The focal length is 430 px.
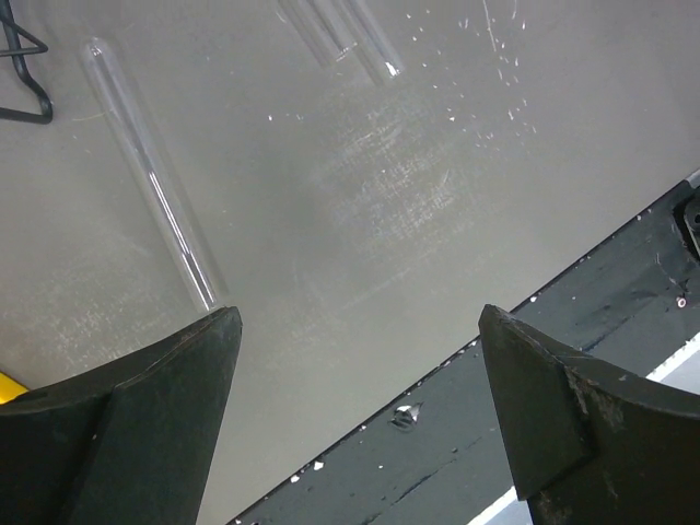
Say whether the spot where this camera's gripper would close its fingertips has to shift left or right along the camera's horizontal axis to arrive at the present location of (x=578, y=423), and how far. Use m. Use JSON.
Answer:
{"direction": "right", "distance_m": 0.042}

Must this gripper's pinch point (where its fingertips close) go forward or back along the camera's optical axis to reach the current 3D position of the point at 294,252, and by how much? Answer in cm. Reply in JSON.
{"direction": "forward", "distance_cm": 10.6}

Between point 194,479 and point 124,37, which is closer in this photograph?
point 194,479

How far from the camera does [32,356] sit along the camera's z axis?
23.0 cm

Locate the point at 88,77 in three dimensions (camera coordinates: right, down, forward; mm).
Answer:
(-137, -95, 216)

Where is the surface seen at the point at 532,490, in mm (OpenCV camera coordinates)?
(44, 56, 105)

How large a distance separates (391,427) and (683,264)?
9.97 inches

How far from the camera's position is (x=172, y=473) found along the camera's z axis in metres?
0.098

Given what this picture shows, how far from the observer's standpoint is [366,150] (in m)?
0.256

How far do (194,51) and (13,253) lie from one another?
14.2 cm

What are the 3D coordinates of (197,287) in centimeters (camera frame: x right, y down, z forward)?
(-9.1, 1.4, 24.5)

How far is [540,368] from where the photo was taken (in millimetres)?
98

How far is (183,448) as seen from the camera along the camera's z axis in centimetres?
10.3

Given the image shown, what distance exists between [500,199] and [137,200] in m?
0.220

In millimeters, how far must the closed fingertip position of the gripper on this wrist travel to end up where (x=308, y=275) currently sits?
114

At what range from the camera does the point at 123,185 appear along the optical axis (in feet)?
0.746

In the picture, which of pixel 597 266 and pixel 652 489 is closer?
pixel 652 489

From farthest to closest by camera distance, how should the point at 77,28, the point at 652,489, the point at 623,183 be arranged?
the point at 623,183 > the point at 77,28 > the point at 652,489

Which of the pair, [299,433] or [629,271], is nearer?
[299,433]

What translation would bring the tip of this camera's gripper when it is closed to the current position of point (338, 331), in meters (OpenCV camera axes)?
(-0.012, 0.024, 0.120)

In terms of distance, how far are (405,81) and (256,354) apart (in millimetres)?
187

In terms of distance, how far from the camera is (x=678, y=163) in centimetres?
31.2

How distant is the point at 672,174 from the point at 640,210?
0.037 metres

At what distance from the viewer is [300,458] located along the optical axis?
0.906 ft

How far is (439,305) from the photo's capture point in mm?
283

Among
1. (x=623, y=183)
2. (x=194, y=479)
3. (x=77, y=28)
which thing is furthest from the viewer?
(x=623, y=183)

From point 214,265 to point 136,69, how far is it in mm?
110
